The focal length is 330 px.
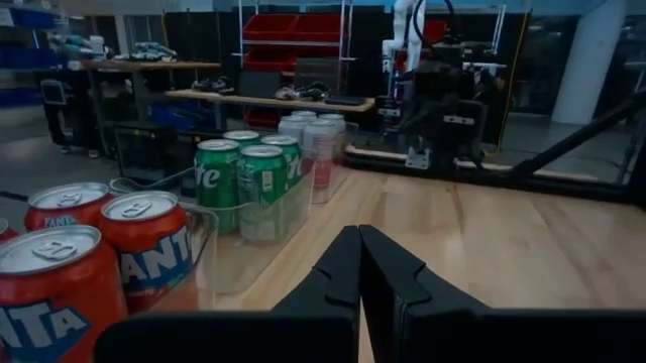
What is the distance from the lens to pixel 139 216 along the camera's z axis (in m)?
0.244

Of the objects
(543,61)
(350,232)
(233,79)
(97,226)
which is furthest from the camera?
(543,61)

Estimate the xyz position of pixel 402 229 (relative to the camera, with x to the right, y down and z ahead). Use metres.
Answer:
(0.118, 0.069, 0.505)

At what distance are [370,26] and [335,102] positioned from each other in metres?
1.330

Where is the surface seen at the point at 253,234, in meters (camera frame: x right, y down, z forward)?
(-0.095, 0.066, 0.435)

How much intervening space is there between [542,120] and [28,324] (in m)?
5.735

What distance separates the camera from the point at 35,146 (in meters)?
3.902

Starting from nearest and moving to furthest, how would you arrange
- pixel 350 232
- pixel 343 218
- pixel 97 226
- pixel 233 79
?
pixel 350 232 < pixel 97 226 < pixel 343 218 < pixel 233 79

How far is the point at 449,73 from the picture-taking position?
0.542m

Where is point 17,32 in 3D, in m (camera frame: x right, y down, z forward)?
(-3.502, -1.733, 3.694)

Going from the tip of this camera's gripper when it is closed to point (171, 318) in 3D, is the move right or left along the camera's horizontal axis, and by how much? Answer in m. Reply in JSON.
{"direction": "left", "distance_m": 0.027}

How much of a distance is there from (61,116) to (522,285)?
4.543m

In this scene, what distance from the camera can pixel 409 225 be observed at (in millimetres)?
517

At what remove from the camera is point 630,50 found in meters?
4.002

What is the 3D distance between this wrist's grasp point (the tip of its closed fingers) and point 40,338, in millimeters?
200

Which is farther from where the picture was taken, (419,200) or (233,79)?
(233,79)

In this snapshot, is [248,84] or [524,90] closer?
[248,84]

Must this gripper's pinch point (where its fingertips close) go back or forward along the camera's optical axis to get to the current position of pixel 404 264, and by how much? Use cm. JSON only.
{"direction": "back", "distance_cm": 3.4}

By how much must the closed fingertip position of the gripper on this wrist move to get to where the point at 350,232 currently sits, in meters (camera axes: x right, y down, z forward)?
(-0.002, -0.005, -0.010)

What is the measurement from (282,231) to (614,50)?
17.810ft

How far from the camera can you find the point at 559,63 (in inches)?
168.66

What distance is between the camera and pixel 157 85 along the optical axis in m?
3.529

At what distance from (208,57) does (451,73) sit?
4276mm

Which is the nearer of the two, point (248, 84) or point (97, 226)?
point (97, 226)

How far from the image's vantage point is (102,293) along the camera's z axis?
202 millimetres

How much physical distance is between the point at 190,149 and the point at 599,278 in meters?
2.790

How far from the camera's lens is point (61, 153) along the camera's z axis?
3666 mm
